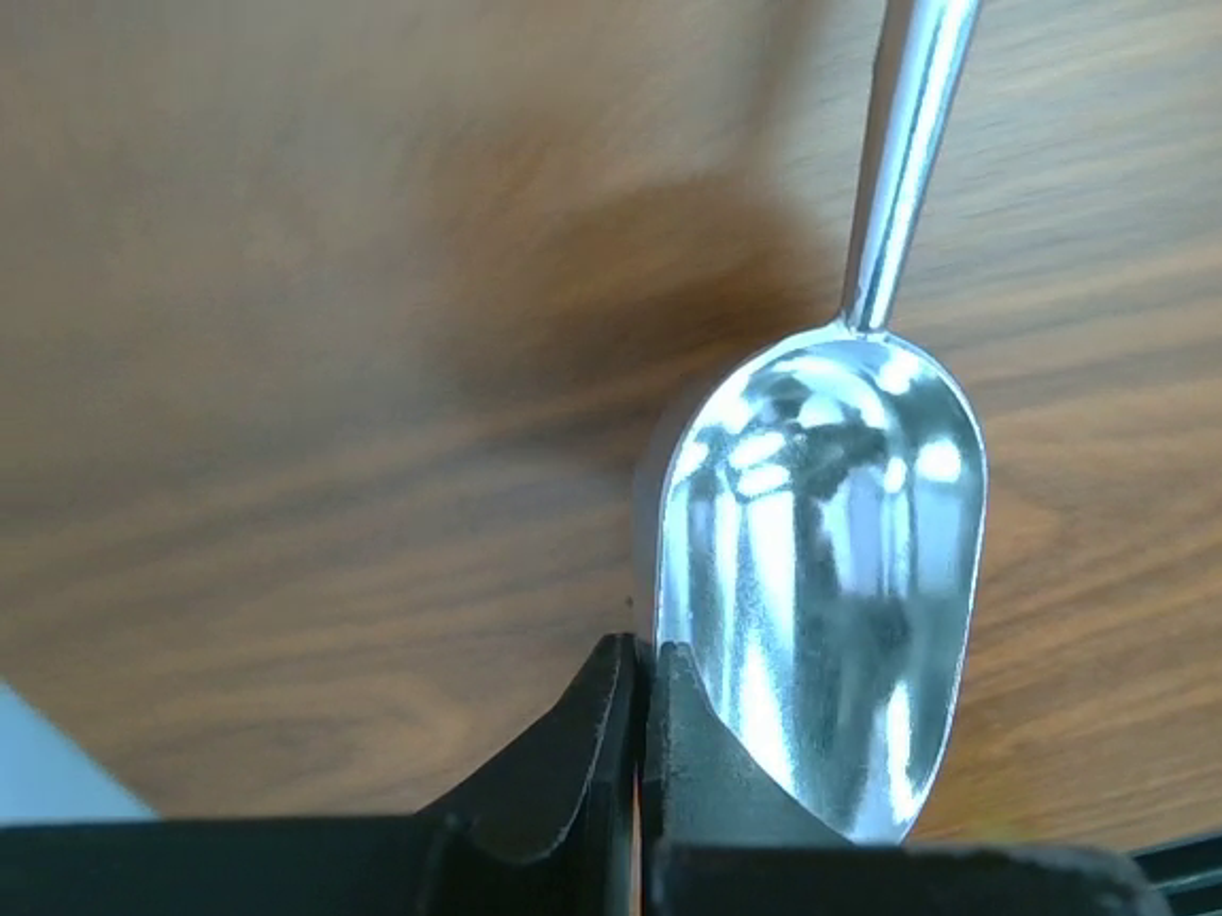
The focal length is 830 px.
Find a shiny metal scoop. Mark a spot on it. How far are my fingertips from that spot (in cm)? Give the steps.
Where the fingertips would meet: pixel (647, 654), depth ≈ 14.8 cm
Shiny metal scoop: pixel (810, 511), depth ≈ 14.9 cm
Forward = object depth − fingertip depth = 14.9 − 14.8 = 0.1 cm
Right of the fingertips ≈ 2.9 cm
Down from the fingertips ≈ -2.5 cm
Distance = √(forward² + right² + down²) = √(0.1² + 2.9² + (-2.5)²) = 3.8 cm
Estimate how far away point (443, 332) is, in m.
0.152
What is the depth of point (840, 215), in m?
0.148
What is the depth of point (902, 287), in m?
0.157
